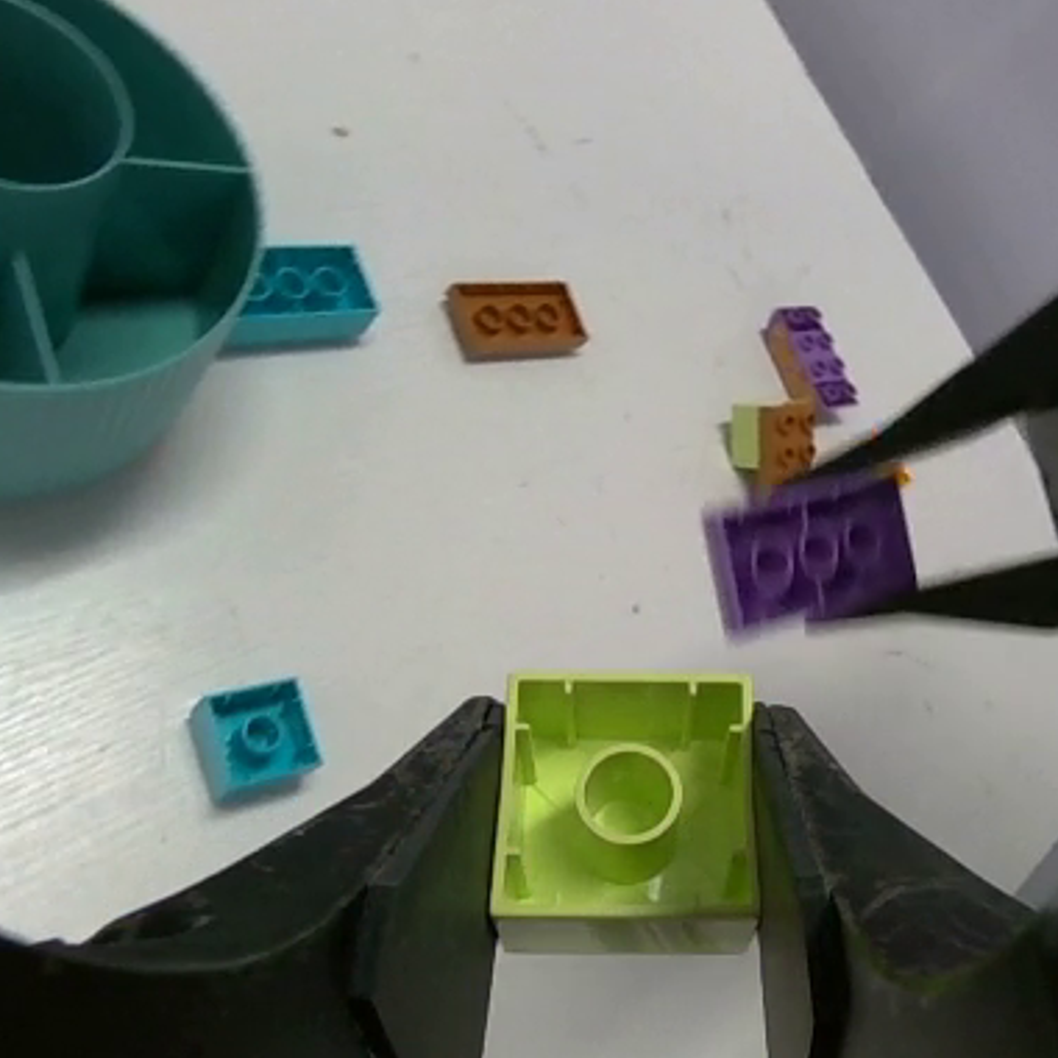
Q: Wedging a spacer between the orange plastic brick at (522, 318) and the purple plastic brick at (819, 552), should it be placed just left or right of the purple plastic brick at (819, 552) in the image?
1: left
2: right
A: 1
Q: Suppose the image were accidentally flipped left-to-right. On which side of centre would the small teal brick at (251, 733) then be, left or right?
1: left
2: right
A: 2
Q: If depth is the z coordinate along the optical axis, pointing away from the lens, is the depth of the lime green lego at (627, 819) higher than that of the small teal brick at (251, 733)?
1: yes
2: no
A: 2
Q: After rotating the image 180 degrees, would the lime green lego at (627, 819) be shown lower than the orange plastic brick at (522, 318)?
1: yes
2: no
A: 2
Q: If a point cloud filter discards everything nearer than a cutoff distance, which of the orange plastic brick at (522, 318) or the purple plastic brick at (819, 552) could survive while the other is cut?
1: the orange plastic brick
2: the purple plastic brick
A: 1
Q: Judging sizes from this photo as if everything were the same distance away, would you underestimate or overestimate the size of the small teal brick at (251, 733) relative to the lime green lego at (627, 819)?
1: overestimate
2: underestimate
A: 2
